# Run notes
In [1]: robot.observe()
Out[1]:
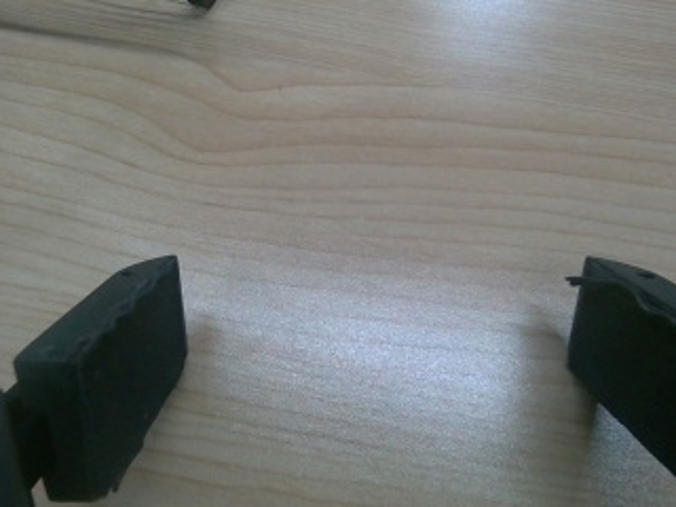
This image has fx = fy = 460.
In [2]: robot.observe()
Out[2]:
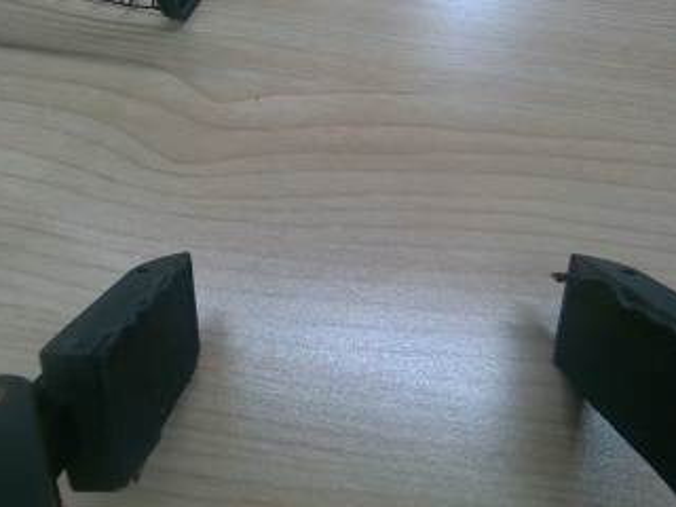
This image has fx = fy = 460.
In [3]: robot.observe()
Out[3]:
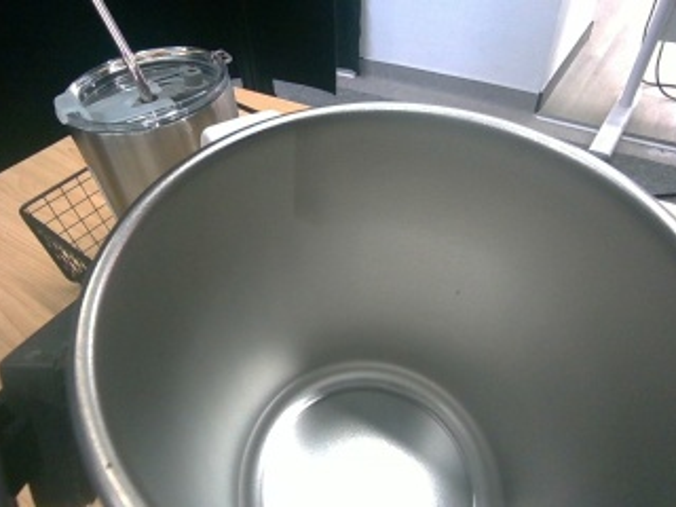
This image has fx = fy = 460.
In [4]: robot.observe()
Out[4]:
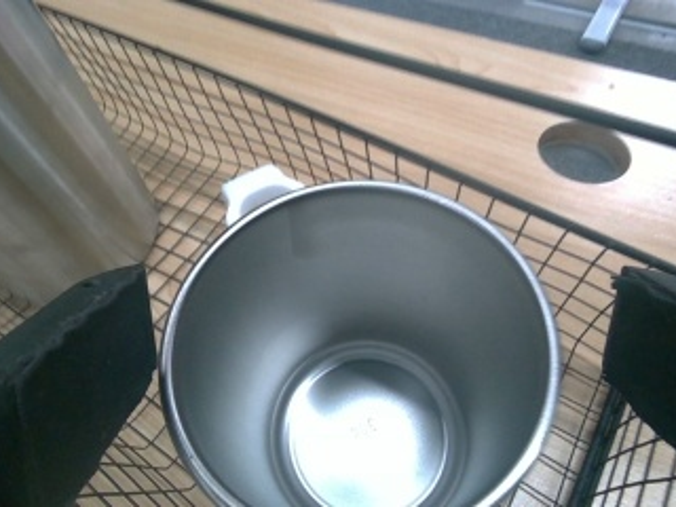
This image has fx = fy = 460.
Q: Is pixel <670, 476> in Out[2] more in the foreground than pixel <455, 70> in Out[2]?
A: Yes.
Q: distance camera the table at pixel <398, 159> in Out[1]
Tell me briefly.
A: Approximately 12.7 centimeters.
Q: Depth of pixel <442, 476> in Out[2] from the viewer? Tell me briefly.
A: Its depth is about 9.1 centimeters.
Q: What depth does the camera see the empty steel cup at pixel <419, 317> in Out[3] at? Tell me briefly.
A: Its depth is about 12.6 centimeters.
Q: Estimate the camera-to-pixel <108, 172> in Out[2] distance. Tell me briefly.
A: It's 12.6 centimeters away.
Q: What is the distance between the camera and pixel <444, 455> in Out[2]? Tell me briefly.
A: It's 9.3 centimeters away.
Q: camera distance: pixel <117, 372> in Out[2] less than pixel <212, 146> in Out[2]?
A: Yes.
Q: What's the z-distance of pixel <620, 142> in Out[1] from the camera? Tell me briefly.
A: I'd say 13.0 centimeters.
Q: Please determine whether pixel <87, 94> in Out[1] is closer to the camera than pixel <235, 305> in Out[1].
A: No.
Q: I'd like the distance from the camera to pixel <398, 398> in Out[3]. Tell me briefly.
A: Close to 13.0 centimeters.
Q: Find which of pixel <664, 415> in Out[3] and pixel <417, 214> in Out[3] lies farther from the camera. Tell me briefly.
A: It would be pixel <417, 214> in Out[3].
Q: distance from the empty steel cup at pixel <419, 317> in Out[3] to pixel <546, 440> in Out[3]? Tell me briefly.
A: 4.2 centimeters or so.
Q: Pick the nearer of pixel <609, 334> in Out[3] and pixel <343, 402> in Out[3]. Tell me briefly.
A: pixel <609, 334> in Out[3]
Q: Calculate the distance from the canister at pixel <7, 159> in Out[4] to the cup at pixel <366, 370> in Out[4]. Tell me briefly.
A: It's about 15.1 centimeters.
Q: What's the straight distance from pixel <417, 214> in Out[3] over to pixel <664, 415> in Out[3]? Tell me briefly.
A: That's roughly 6.2 centimeters.
